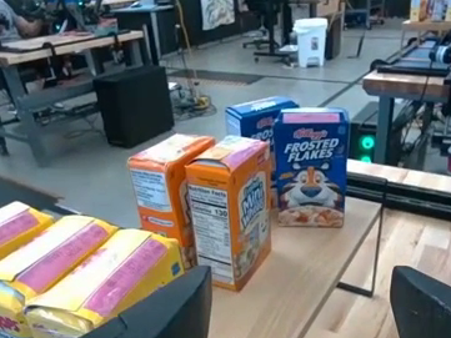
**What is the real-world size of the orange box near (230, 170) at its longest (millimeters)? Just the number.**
133

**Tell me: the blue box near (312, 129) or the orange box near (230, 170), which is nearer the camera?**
orange box

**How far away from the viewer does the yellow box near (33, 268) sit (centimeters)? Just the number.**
20.1

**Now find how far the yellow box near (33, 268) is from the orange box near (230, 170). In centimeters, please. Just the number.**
14.9

